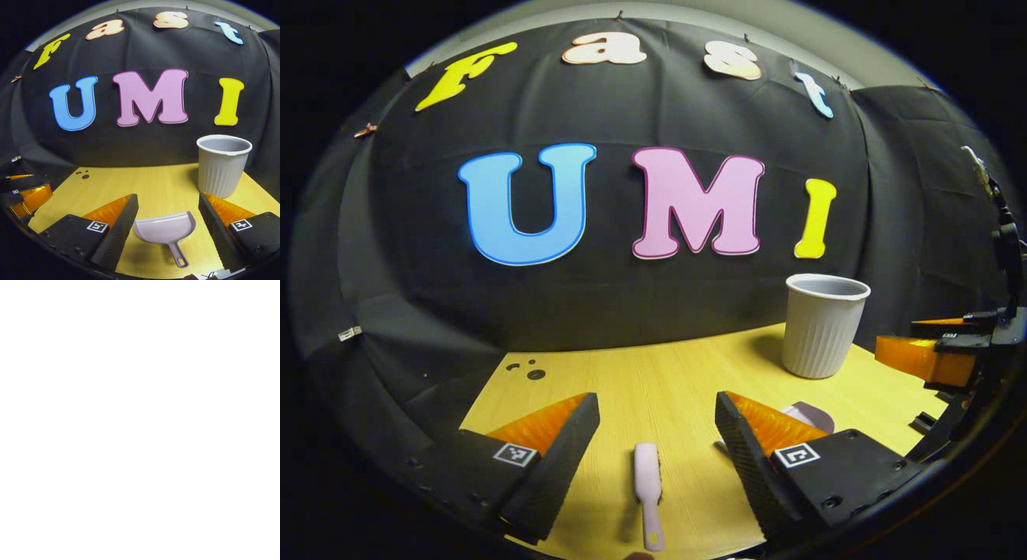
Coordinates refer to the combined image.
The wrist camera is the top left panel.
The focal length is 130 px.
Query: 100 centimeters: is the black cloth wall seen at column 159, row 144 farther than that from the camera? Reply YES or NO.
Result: NO
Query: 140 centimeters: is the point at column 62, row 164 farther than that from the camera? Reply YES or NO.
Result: NO
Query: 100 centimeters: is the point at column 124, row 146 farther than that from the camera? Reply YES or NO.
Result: NO
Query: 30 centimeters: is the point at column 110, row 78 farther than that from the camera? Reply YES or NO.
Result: YES
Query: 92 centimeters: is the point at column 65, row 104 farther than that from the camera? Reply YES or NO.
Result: NO
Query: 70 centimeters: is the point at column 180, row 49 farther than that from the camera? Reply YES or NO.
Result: NO
